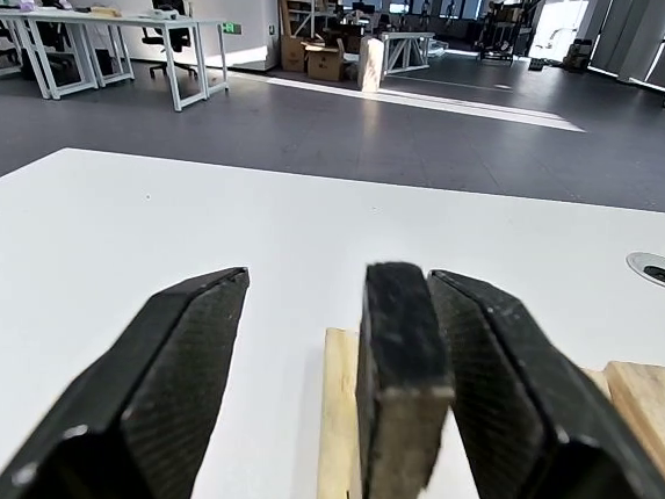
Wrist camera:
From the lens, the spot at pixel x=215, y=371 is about 7.8 centimetres away.
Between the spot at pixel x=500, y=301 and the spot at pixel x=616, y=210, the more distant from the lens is the spot at pixel x=616, y=210.
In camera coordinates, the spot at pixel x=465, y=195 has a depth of 42.5 centimetres.
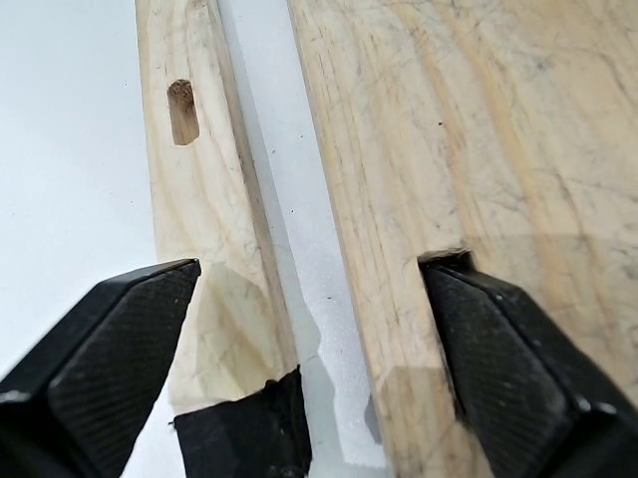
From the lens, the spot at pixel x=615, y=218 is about 8.3 centimetres away.
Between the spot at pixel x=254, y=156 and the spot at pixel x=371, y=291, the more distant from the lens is the spot at pixel x=254, y=156.
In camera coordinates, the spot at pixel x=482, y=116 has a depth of 9.7 centimetres.
